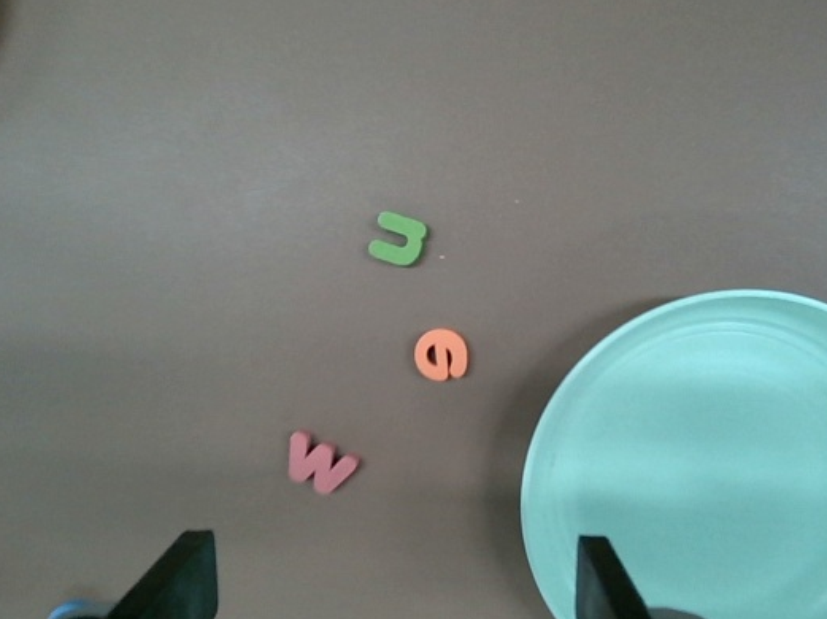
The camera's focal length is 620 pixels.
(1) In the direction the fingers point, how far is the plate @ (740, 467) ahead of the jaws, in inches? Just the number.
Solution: 5.2
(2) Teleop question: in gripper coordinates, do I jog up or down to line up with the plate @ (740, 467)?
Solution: down
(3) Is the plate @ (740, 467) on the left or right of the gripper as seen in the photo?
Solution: right
